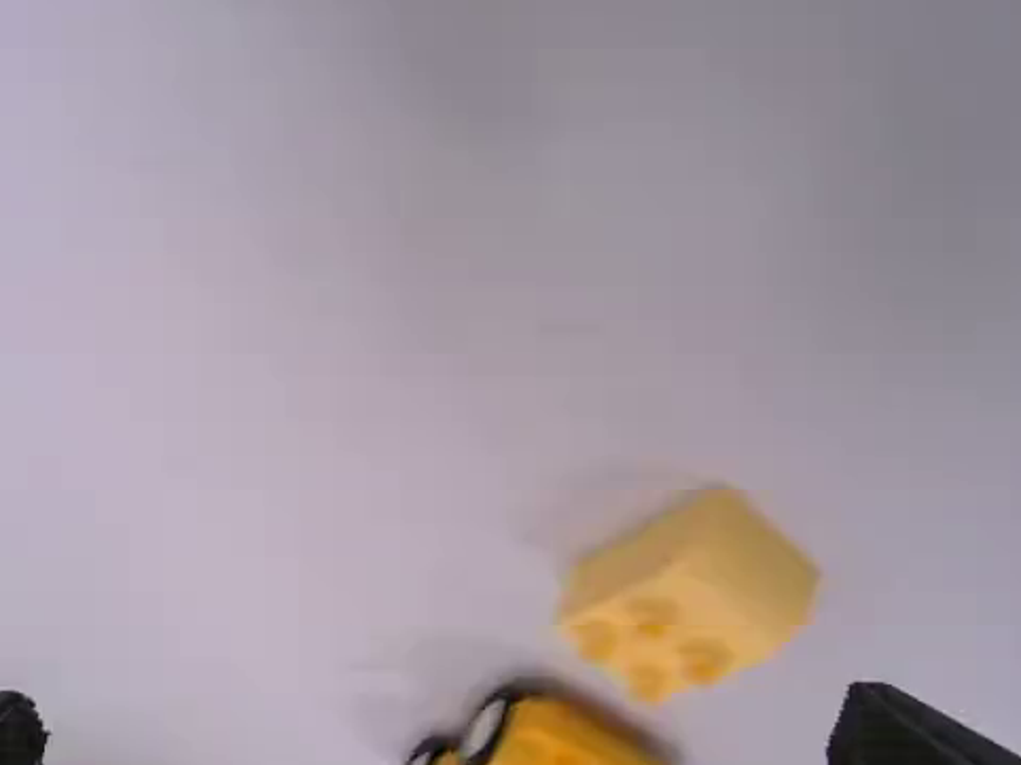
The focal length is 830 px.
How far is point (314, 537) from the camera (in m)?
0.216
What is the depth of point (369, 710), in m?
0.266
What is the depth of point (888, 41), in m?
0.110
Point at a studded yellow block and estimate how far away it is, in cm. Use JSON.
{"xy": [689, 594], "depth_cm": 16.1}
